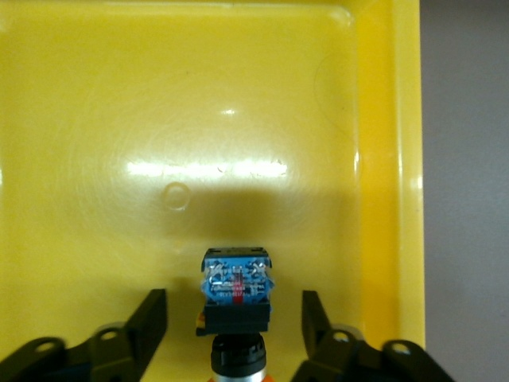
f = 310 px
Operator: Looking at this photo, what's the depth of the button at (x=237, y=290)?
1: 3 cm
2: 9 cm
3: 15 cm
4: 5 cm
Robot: 3
